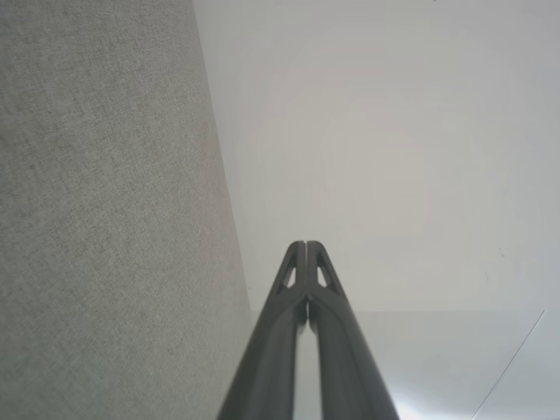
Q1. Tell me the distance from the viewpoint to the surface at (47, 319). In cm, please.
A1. 16.1 centimetres

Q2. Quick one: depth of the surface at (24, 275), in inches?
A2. 5.8 inches

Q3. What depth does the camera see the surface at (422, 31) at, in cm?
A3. 39.5 centimetres

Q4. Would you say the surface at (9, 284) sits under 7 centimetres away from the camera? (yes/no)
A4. No

